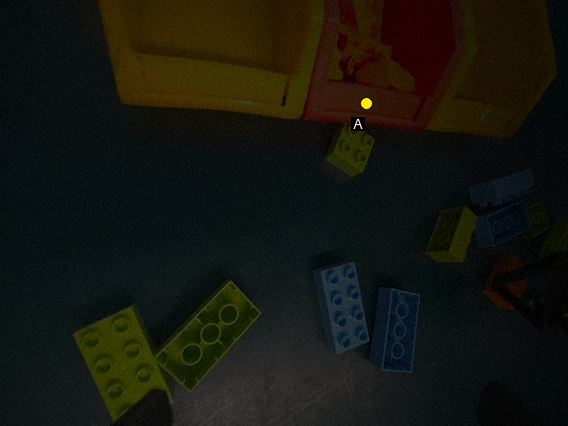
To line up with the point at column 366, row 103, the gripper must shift right.
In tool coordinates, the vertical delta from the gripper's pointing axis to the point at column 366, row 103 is 2.2 in up.
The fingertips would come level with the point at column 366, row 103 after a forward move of 7.5 in.
